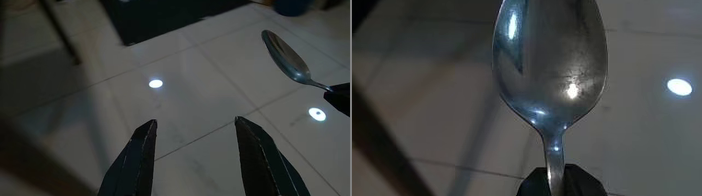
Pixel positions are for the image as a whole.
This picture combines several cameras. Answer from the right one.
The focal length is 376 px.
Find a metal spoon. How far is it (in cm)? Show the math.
Pixel: (551, 53)
Edge pixels: (498, 88), (605, 83)
Span in the image = √((605 − 498)² + (88 − 83)²) = 107 px
True span ≈ 3.6 cm
Depth = focal length × true span / span in the image = 376 × 3.6 / 107 = 12.7 cm
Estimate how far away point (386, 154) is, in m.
0.539
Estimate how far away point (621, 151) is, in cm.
87.6
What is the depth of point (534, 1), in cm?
12.5
